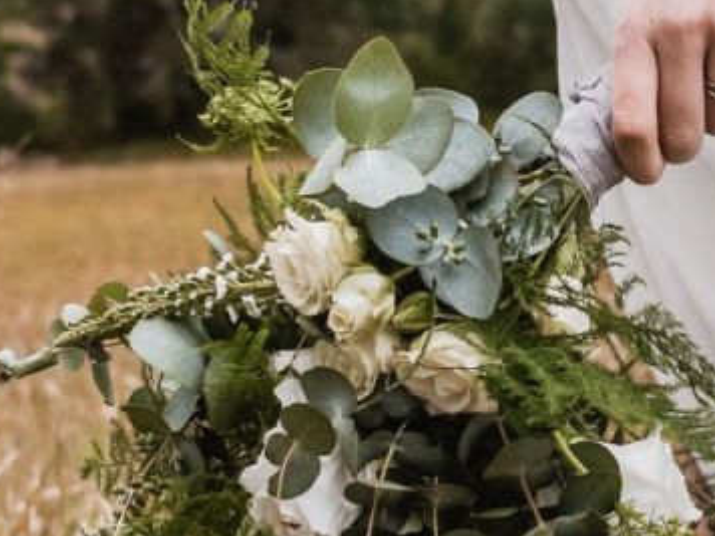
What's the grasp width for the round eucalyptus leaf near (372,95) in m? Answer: Approximately 0.04 metres.
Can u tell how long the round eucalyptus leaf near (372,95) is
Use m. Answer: I'd put the round eucalyptus leaf near (372,95) at 0.05 metres.
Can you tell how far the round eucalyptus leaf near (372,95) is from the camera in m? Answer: About 1.25 metres from the camera.
